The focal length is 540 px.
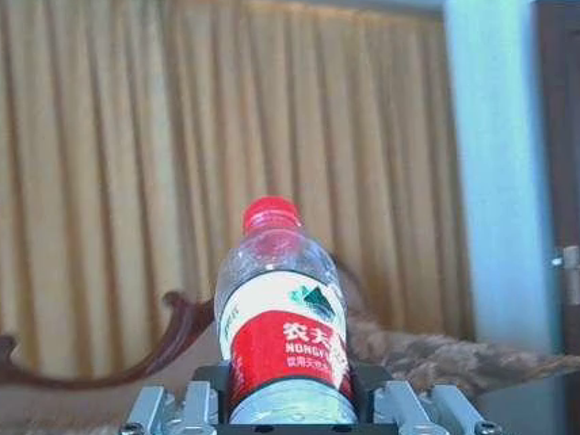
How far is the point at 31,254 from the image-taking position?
2178mm

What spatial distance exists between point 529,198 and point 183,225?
1541mm

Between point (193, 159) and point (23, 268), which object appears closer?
point (23, 268)

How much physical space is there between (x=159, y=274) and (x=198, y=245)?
24.4 centimetres

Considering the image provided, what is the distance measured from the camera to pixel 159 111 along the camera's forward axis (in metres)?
2.44

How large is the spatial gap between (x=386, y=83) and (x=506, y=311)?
4.663ft

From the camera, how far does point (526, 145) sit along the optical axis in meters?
2.39

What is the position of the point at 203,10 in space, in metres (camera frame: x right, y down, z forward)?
(-0.426, -1.015, 2.672)

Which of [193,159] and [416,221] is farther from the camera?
[416,221]

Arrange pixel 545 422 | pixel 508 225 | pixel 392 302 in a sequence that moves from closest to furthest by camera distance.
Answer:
pixel 545 422, pixel 508 225, pixel 392 302

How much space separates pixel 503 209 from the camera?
2509 mm

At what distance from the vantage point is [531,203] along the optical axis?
7.787 feet

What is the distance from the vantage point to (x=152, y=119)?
243.4 cm

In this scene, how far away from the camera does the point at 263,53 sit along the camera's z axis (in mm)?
2799

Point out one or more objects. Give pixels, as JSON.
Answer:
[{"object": "bottle", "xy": [283, 328]}]

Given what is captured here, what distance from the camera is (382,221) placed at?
9.775 feet

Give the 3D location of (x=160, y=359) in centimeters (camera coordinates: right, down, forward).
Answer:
(-46.1, 50.7, 185.0)

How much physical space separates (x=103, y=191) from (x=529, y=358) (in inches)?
70.19
